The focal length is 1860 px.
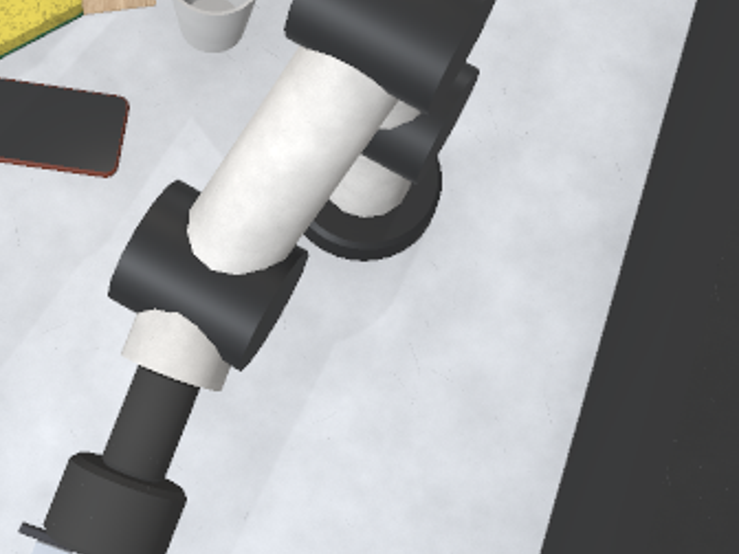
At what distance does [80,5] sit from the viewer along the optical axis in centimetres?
149.8

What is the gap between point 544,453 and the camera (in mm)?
1438

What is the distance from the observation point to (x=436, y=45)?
3.584 feet

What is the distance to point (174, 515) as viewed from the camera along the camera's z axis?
125.8 cm

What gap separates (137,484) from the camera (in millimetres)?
1237

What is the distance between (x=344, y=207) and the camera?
4.732 feet

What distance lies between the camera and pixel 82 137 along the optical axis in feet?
4.85

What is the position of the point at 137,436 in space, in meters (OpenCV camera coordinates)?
(-0.152, 0.104, 1.252)

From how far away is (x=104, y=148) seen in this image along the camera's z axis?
147.7 cm

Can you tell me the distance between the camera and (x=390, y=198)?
4.672 ft
